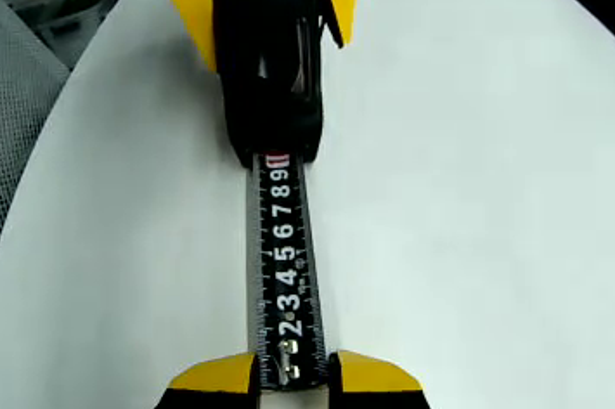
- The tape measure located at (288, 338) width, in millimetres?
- 24 mm
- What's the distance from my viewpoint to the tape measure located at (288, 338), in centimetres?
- 11.8 cm
